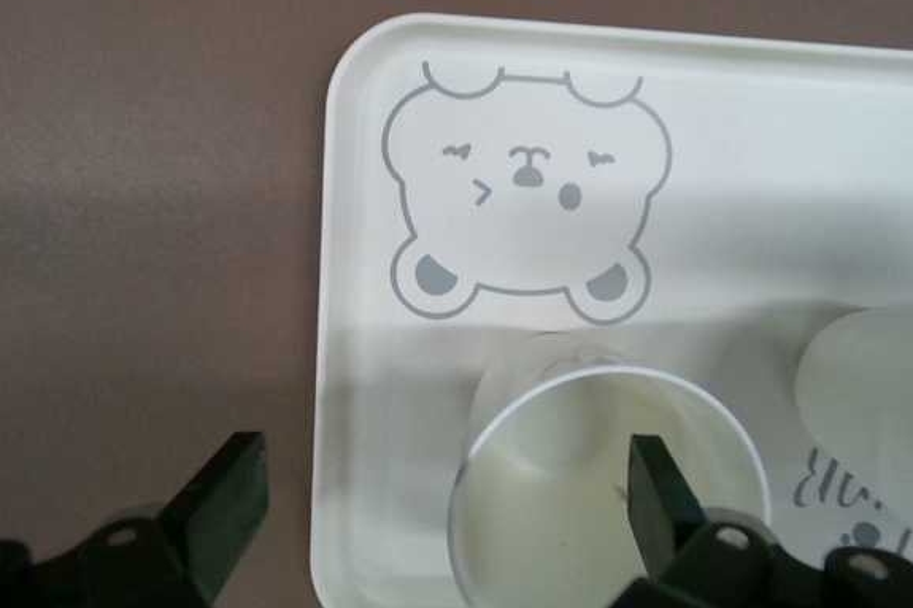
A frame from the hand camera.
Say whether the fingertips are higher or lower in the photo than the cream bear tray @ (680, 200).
Lower.

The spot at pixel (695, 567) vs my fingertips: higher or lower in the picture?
Lower.

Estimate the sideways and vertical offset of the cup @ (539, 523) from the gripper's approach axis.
28 mm to the right, then 36 mm down.

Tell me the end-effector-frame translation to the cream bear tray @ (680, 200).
81 mm to the right, then 69 mm up, then 66 mm forward.

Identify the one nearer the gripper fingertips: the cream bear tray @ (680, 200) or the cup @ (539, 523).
The cup.

